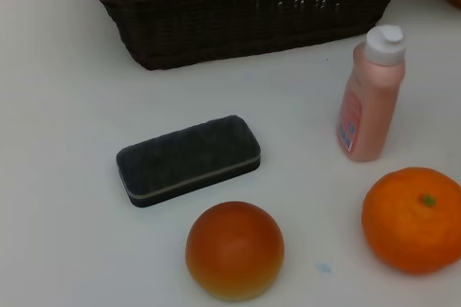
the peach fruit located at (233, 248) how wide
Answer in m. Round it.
Around 0.06 m
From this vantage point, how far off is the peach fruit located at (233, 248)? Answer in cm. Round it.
Around 34 cm
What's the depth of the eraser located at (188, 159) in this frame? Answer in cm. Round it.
Around 42 cm
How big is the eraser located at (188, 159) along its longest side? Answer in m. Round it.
Around 0.10 m
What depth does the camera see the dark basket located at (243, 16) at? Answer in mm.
Around 472 mm
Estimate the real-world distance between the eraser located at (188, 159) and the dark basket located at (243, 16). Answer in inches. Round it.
Around 5 in
